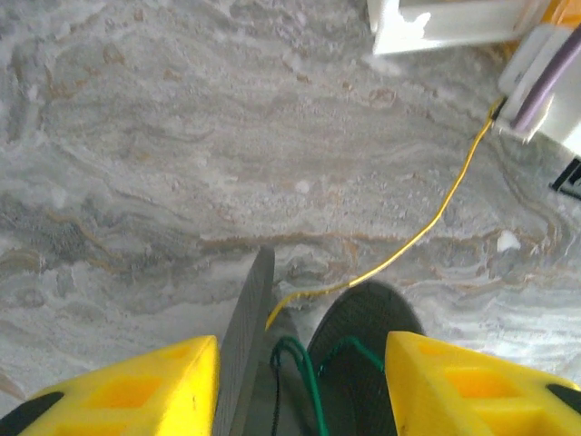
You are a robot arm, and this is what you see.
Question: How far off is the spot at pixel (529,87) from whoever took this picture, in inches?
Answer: 7.7 in

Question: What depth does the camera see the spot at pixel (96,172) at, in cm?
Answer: 25.7 cm

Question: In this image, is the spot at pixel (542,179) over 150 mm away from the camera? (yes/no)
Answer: yes

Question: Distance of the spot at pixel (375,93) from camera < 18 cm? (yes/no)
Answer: no

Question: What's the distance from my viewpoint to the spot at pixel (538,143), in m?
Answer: 0.297 m

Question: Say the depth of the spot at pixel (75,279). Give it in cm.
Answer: 25.9 cm

